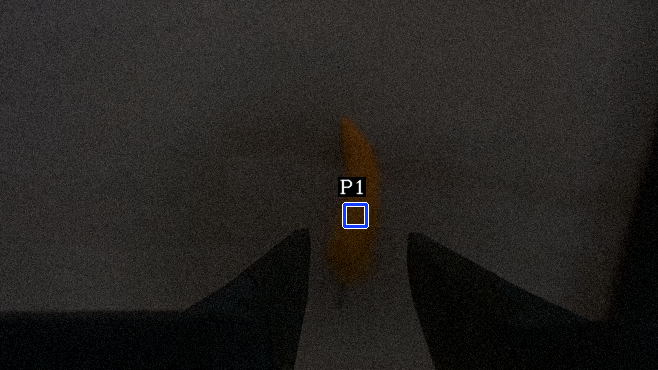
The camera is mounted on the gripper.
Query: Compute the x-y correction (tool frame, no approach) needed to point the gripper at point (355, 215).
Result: 0.3 cm left, 0.8 cm up
